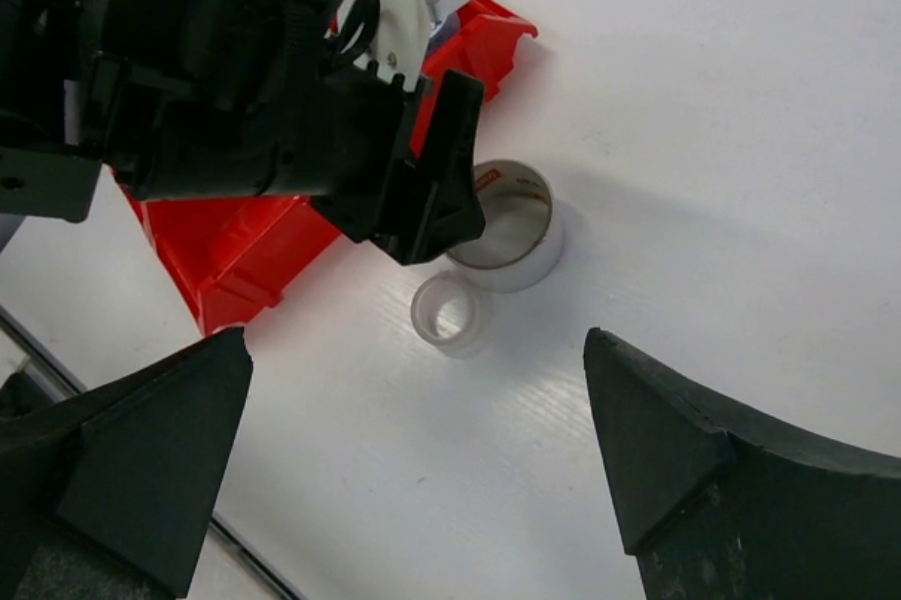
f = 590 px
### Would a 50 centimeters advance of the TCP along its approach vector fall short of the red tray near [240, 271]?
no

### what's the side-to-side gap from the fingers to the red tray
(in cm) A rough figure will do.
left 14 centimeters

